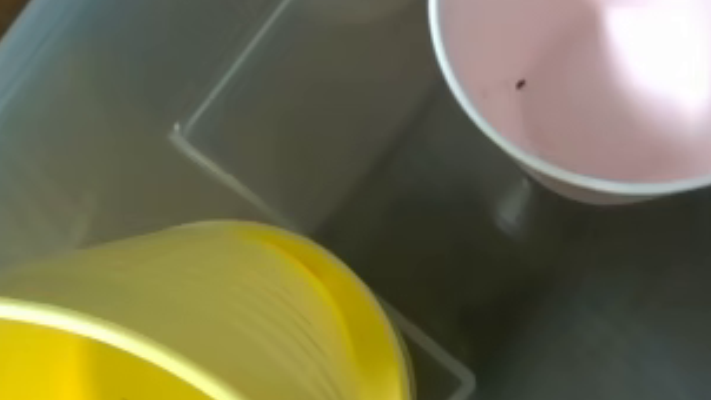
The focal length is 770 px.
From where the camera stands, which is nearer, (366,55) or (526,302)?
(526,302)

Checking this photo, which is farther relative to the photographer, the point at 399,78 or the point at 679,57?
the point at 399,78

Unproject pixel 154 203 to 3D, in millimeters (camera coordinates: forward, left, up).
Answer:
(254, 66, -1)

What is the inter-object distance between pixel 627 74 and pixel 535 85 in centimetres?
2.6

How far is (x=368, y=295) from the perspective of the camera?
22.4 cm

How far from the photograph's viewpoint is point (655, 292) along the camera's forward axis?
21.5 centimetres

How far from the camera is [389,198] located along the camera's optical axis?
9.32 inches

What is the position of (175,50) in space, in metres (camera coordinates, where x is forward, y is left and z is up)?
(0.260, 0.060, 0.050)

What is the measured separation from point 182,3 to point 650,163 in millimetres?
159

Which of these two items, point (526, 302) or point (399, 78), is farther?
point (399, 78)

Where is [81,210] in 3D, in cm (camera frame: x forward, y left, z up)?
(25.9, 9.2, -0.4)

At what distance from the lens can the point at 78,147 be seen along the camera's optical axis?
0.263 metres

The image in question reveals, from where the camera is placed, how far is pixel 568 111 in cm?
22.6

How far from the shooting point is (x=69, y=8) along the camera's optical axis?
272 millimetres

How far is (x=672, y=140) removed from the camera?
21.7 centimetres

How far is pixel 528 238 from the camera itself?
22.5 cm

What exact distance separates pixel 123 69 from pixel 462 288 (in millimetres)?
136

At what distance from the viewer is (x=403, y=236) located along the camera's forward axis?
234mm

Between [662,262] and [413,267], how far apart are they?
72 millimetres

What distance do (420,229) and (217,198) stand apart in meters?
0.067

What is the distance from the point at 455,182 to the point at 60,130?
0.449 feet
